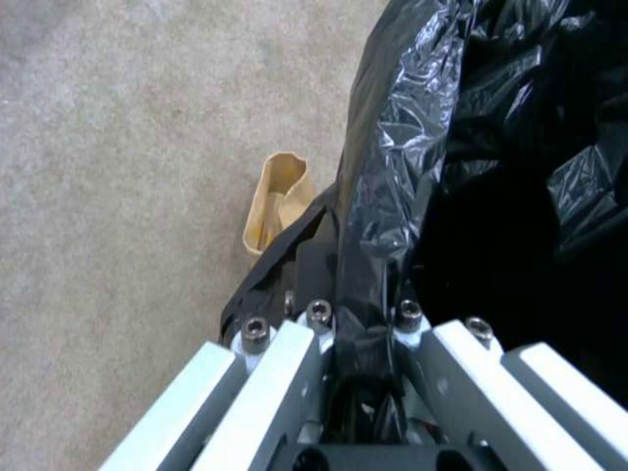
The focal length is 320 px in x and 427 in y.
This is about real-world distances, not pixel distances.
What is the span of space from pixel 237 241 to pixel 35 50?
409 millimetres

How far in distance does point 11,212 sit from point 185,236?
219 millimetres

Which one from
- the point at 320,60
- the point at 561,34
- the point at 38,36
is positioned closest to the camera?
the point at 561,34

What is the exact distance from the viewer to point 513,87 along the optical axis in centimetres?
15.4

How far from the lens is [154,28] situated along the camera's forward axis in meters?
0.615

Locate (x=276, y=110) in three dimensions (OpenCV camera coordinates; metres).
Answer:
(-0.079, -0.187, 0.641)

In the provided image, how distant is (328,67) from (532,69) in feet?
2.096

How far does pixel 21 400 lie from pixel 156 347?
13.9 cm

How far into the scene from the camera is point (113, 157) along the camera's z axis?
49.2cm

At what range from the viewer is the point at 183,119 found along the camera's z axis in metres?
0.561

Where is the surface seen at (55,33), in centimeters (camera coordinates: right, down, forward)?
(-44.7, -25.9, 54.0)

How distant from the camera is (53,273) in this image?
1.339ft

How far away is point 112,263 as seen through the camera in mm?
436

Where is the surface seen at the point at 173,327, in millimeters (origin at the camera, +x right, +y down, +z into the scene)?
(-195, 96, 432)

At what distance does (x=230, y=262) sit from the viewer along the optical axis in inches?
19.39

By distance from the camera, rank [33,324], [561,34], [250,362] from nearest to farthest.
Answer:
1. [250,362]
2. [561,34]
3. [33,324]

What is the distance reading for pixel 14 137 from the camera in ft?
1.491

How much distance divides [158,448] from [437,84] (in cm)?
11.6

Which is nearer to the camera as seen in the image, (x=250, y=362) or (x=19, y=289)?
(x=250, y=362)

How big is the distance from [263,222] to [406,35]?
39.3 cm

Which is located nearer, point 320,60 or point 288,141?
point 288,141

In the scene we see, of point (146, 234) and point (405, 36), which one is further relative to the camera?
point (146, 234)

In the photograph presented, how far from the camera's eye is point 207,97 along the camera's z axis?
0.596 meters
